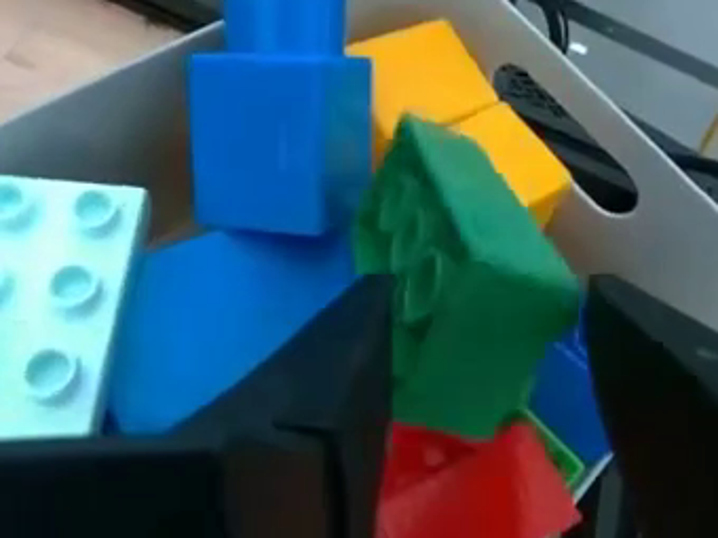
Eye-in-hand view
Sorting the blue block at (279, 93) and the green block at (448, 231) by pixel x in descending order, which comes first, the blue block at (279, 93) or the green block at (448, 231)?
Options: the green block | the blue block
-> the green block
A gripper sweeps horizontally across the image from the right edge to the left edge. Which does it pass first, the blue block at (279, 93) or the yellow block at (537, 178)?
Options: the blue block | the yellow block
-> the yellow block
